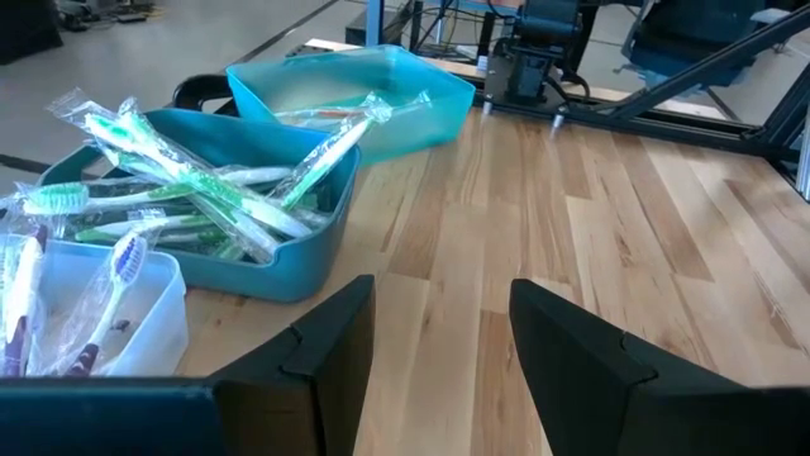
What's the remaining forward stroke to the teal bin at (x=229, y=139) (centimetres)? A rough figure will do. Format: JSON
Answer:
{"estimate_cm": 28}
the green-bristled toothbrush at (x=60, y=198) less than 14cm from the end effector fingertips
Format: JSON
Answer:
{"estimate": false}
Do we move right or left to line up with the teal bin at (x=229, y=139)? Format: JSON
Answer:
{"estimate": "left"}
